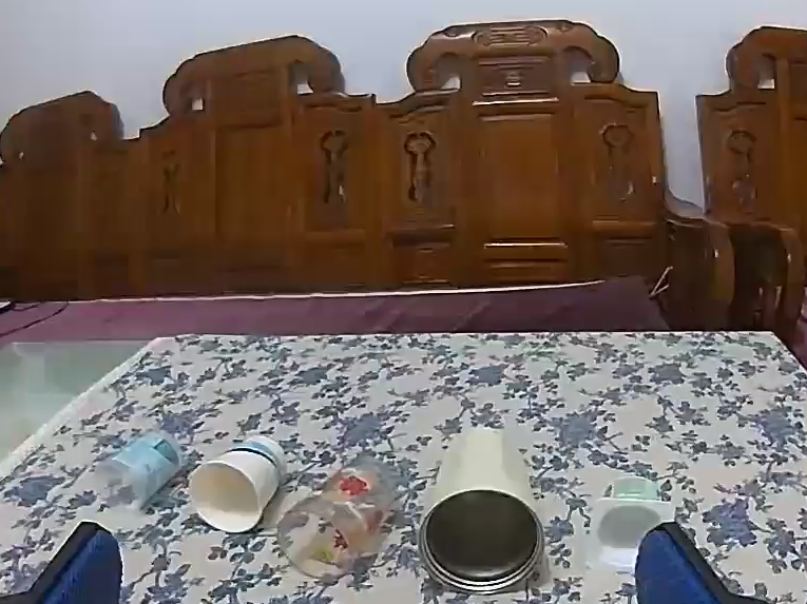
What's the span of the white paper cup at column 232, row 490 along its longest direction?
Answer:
About 9.5 cm
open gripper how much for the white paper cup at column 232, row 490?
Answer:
About 6.6 cm
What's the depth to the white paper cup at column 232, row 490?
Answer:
About 55.2 cm
